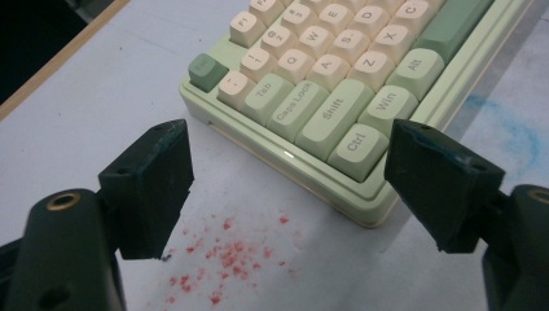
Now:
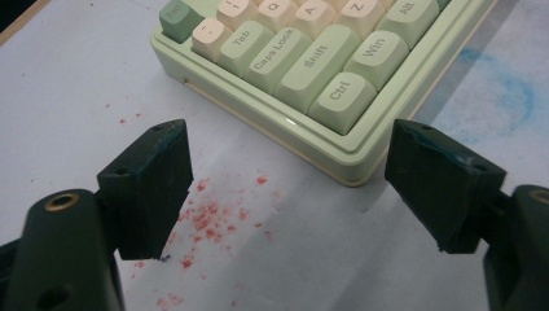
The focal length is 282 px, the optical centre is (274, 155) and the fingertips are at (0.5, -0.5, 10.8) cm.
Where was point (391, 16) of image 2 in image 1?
[400, 71]
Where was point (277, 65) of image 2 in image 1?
[298, 116]
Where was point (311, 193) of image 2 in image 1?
[331, 234]
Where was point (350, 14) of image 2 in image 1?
[362, 70]
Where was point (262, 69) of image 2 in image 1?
[283, 120]
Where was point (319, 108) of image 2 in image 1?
[337, 158]
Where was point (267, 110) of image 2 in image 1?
[287, 156]
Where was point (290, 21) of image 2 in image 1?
[308, 74]
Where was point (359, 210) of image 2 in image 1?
[377, 251]
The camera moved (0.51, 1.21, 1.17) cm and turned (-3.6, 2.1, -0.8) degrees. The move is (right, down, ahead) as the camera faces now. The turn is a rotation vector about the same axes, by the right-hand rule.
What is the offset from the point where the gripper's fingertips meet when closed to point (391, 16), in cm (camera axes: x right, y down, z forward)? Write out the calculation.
In image 1: (400, 71)
Lens distortion: small
Without the rotation = (400, 71) rotated by (3.6, -2.1, 0.8) degrees = (392, 55)
Shift in y = 55 - 16 = 39 px
Pixels from centre = 55 - 155 = -100 px
Depth = (focal length * move down - pixels from centre * move ahead) / shift = (282 * 1.21 - (-100) * 1.17) / 39 = (341.22 - (-117)) / 39 = 458.22 / 39 = 11.7 cm
Right of the camera = (x - centre x) * depth / focal length = (391 - 274) * 11.7 / 282 = 4.9 cm
Down from the camera = (y - centre y) * depth / focal length = (16 - 155) * 11.7 / 282 = -5.8 cm
Offset = (right, down, depth) - fingertips = (4.9, -5.8, 11.7) - (0.5, -0.5, 10.8) = (4.4, -5.3, 0.9) cm
Would closing now pinch that exact spot? no
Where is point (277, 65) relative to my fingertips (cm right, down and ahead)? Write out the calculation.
In image 1: (298, 116)
Lens distortion: small
Without the rotation = (298, 116) rotated by (3.6, -2.1, 0.8) degrees = (288, 98)
Shift in y = 98 - 65 = 33 px
Pixels from centre = 98 - 155 = -57 px
Depth = (focal length * move down - pixels from centre * move ahead) / shift = (282 * 1.21 - (-57) * 1.17) / 33 = (341.22 - (-66.69)) / 33 = 407.91 / 33 = 12.4 cm
Right of the camera = (x - centre x) * depth / focal length = (277 - 274) * 12.4 / 282 = 0.1 cm
Down from the camera = (y - centre y) * depth / focal length = (65 - 155) * 12.4 / 282 = -4.0 cm
Offset = (right, down, depth) - fingertips = (0.1, -4.0, 12.4) - (0.5, -0.5, 10.8) = (-0.4, -3.5, 1.6) cm
Would closing now pinch that exact spot? no
